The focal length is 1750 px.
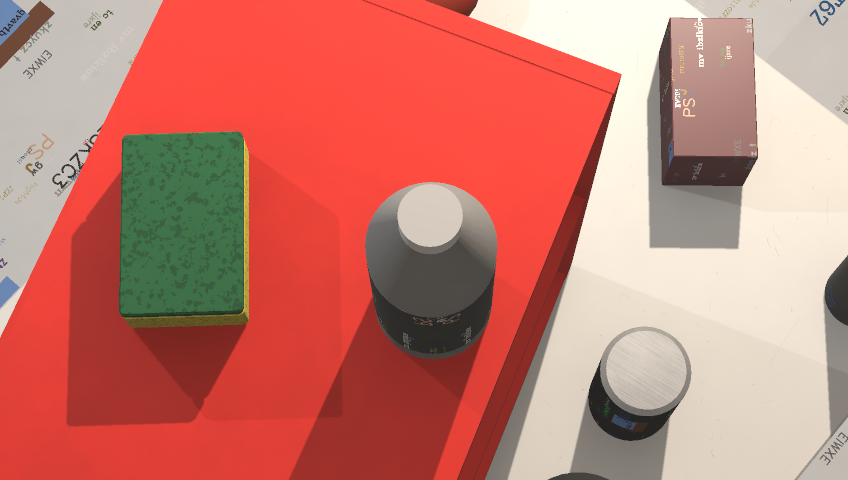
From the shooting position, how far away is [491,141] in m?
0.994

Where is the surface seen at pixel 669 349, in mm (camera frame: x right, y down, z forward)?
(178, 79, 1271)

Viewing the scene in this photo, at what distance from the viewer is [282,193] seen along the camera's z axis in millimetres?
987

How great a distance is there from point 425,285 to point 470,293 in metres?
0.025

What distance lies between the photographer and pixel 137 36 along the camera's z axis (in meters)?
2.183

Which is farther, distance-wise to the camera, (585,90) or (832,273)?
(832,273)

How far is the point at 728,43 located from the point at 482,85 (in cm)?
43.9

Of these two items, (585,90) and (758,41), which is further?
(758,41)

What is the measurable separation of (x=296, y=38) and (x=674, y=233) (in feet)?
1.661

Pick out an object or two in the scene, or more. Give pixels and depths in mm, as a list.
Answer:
- sponge [184,230]: 949 mm
- box [707,102]: 1371 mm

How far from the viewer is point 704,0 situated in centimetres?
218.5

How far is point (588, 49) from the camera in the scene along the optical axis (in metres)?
1.465

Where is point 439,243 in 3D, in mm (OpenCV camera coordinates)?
(7, 2, 801)

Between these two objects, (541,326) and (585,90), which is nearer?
(585,90)

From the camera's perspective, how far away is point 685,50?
138.3 cm

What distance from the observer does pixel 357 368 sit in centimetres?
96.0

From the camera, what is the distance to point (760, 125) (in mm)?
1445

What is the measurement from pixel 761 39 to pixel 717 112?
32.94 inches
